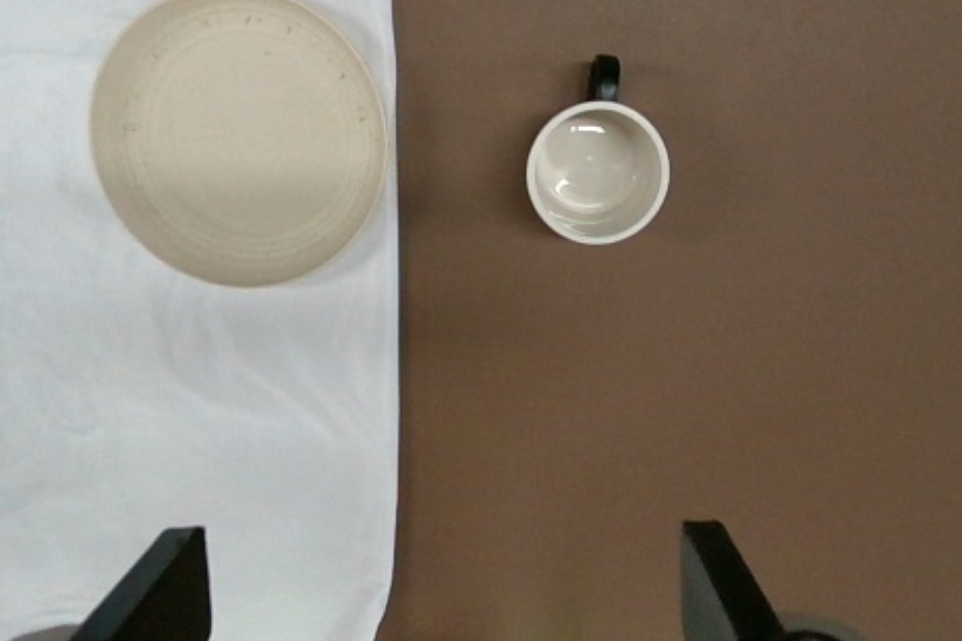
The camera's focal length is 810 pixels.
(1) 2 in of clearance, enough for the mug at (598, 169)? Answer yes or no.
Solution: No.
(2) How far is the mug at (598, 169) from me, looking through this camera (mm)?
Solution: I'd say 615 mm.
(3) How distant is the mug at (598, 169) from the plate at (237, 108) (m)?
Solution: Around 0.279 m, point to point.
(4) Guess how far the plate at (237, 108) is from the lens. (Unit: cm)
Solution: About 61.0 cm from the camera.
